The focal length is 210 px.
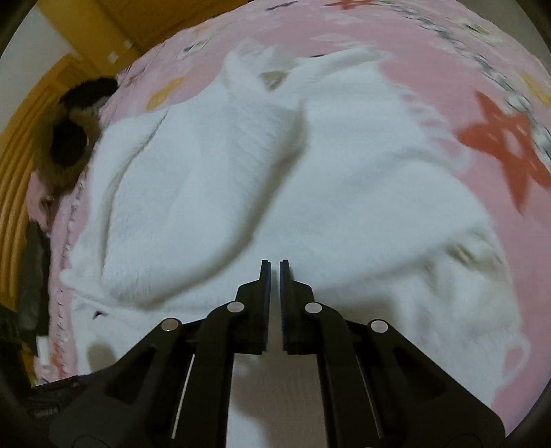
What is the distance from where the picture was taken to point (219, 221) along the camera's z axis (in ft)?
0.54

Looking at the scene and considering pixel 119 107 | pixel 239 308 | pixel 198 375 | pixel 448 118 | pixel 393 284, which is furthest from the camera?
pixel 119 107

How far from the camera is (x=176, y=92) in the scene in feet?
1.26

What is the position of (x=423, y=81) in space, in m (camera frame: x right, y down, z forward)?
(0.199, -0.181, 0.194)

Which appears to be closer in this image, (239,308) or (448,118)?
(239,308)

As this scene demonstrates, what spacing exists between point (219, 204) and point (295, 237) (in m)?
0.07

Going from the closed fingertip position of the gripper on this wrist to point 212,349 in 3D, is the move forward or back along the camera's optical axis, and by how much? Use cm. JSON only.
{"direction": "back", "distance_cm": 7.1}

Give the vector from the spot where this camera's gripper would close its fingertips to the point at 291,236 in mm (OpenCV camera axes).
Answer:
(11, -20, 41)

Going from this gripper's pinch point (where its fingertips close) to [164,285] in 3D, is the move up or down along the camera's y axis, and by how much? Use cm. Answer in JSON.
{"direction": "down", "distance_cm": 2.8}

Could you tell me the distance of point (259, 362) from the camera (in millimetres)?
146

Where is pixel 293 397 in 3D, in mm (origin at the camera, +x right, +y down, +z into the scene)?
(14, 149, 127)

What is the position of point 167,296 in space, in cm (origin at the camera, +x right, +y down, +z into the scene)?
(-10.8, 8.0, 17.9)

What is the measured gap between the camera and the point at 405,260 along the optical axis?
5.46 inches

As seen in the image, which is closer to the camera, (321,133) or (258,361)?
(258,361)

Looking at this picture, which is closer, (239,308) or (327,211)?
(239,308)

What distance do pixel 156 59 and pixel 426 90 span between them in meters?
1.06

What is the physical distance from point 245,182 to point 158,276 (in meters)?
0.12

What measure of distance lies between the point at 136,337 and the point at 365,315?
249 millimetres

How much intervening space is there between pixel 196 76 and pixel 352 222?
464 millimetres

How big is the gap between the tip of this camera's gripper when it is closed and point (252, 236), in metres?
0.05

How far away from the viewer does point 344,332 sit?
68 mm

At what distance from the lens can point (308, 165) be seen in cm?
18.2

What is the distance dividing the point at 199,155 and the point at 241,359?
0.19m

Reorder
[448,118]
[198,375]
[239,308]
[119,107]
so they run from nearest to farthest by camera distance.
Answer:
[198,375] < [239,308] < [448,118] < [119,107]

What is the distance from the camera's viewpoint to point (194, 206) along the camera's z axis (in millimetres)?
174

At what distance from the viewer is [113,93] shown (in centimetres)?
73.6

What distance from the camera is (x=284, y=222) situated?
0.17m
